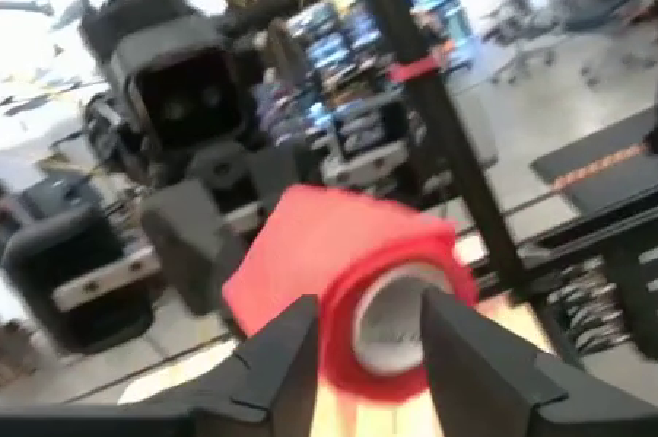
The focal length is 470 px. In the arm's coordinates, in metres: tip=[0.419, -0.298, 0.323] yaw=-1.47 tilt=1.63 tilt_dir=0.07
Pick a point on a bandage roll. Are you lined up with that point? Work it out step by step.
Bandage roll: pixel (369, 296)
Spot straight below the gripper: (374, 317)
Offset right in the picture ~ 0.001 m
Offset up in the picture ~ 0.005 m
Picture right, in the arm's axes = (cos(yaw), sin(yaw)) = (cos(-1.47), sin(-1.47)) = (0.101, -0.995)
Picture up, in the arm's axes = (-sin(yaw), cos(yaw)) = (0.995, 0.101)
Move = offset right * picture right + offset up * picture up = 0.001 * (0.101, -0.995) + 0.005 * (0.995, 0.101) = (0.005, 0.000) m
New position = tip + move = (0.419, -0.298) + (0.005, 0.000) = (0.424, -0.298) m
Distance to move = sqrt(0.005**2 + 0.000**2) = 0.005 m
Lined up (within 0.02 m)? 0.005 < 0.02, so yes
